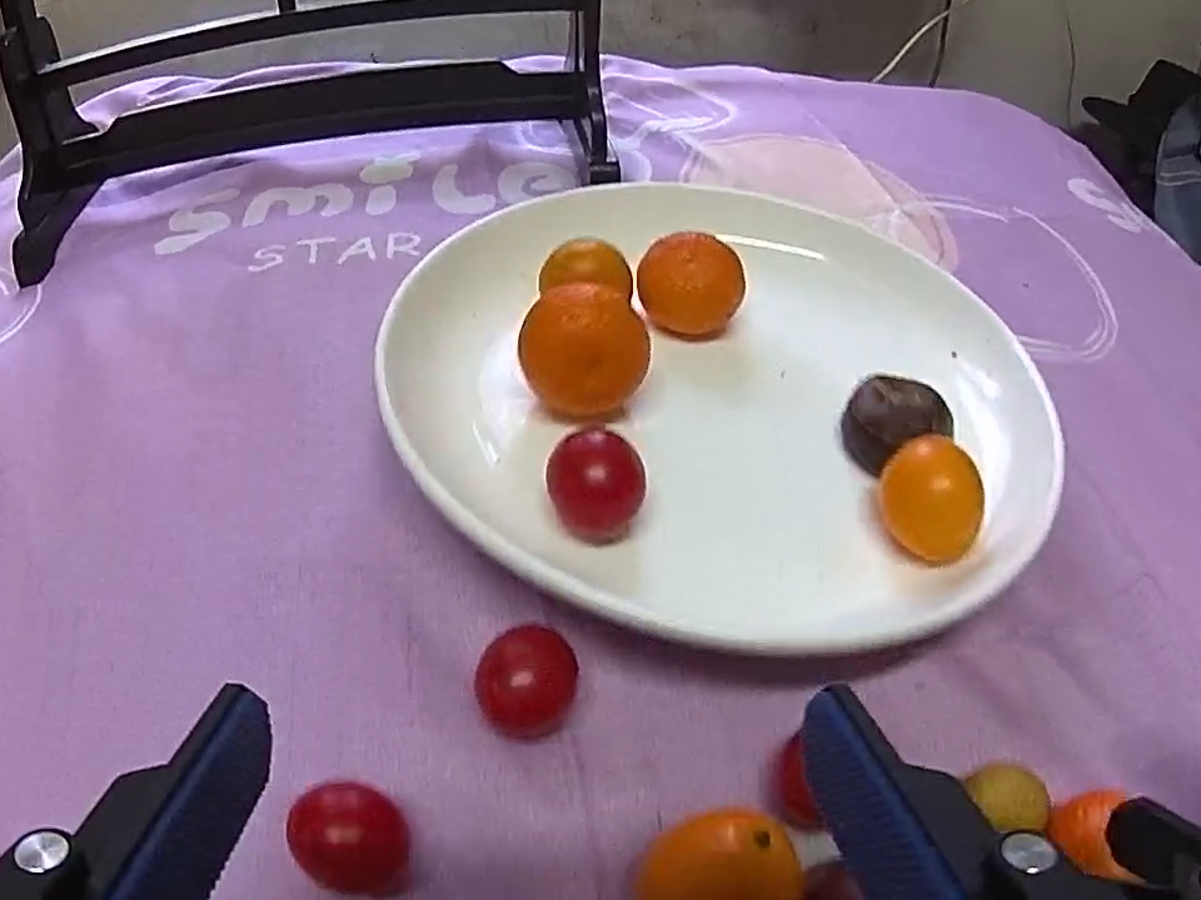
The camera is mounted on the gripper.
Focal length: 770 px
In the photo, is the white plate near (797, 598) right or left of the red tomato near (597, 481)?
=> right
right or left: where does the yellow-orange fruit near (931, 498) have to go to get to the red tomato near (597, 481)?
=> left
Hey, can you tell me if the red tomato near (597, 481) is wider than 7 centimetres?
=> No
